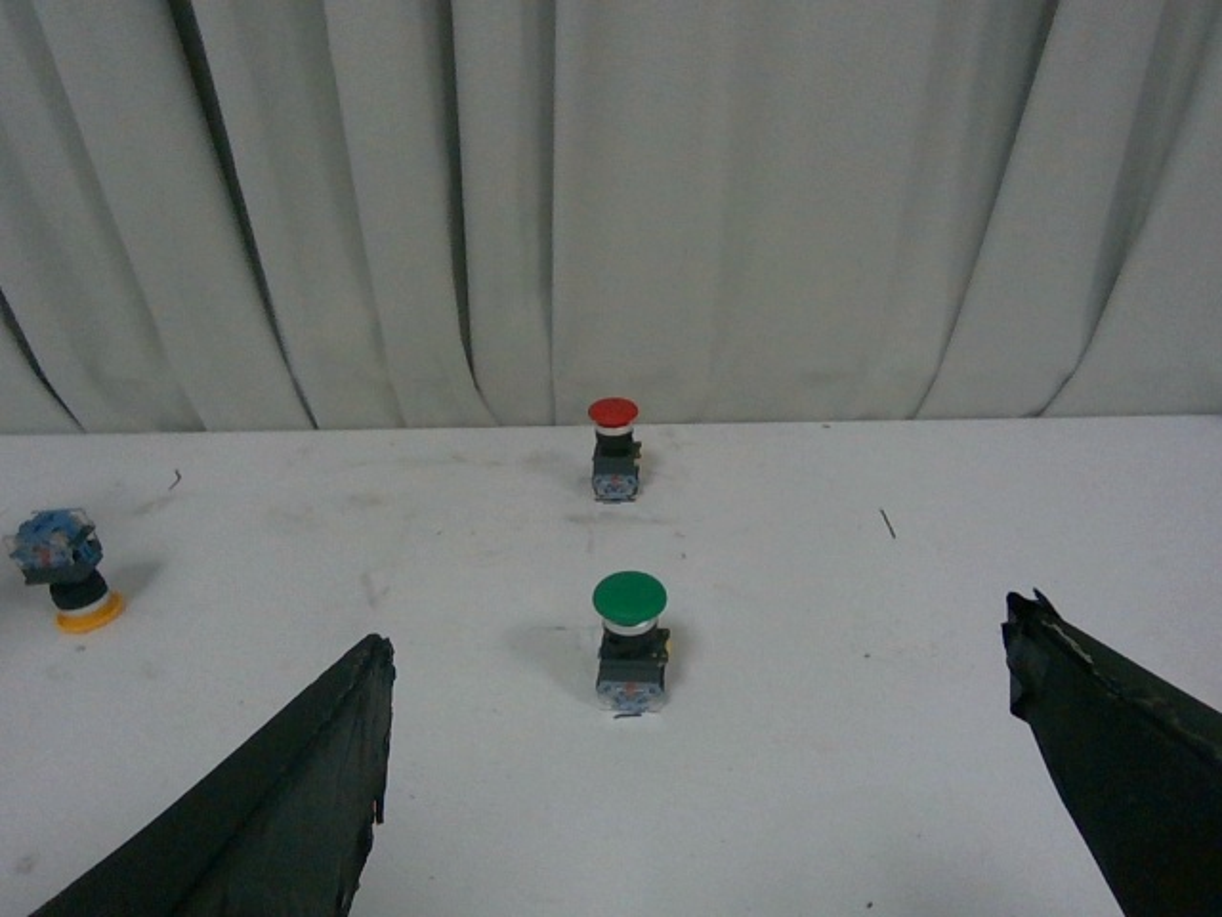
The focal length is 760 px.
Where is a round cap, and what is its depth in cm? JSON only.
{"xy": [631, 597], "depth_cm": 39.6}
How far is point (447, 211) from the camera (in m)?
0.583
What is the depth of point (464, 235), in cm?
59.6
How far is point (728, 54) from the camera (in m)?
0.523
